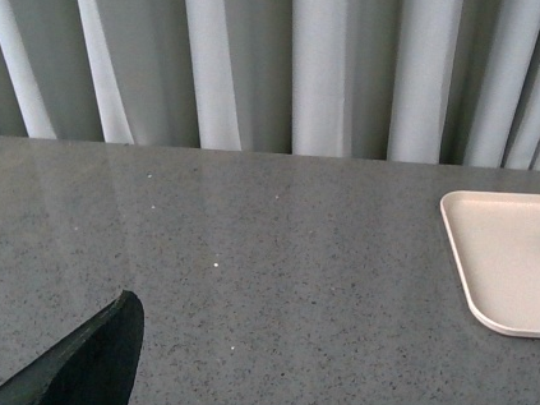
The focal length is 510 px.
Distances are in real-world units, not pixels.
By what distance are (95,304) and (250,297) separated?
134mm

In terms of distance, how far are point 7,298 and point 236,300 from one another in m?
0.202

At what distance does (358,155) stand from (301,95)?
0.396 feet

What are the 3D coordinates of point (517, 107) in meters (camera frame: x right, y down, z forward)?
(0.312, -0.119, 0.622)

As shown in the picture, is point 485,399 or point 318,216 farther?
point 318,216

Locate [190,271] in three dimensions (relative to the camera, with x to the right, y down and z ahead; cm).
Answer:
(-7.4, 6.5, 48.3)

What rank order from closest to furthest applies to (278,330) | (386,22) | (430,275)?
(278,330) → (430,275) → (386,22)

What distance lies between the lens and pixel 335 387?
366 millimetres

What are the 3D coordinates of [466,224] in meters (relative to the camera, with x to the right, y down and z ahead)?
(0.215, 0.024, 0.546)

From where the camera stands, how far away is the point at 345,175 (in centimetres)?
64.6

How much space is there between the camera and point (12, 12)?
2.070ft

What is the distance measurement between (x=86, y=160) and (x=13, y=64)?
0.504 ft

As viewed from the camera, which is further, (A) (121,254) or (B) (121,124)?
(B) (121,124)

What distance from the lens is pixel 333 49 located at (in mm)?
604

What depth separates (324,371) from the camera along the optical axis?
0.379m

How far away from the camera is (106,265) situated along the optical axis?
49.4 cm

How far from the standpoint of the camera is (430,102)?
62.2 cm

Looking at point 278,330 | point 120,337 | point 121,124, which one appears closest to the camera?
point 120,337

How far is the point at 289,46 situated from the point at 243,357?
0.406 metres

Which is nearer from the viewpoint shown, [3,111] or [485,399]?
[485,399]

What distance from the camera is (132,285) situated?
467mm

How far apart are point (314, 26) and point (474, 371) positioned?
0.411m

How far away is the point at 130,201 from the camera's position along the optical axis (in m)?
0.598
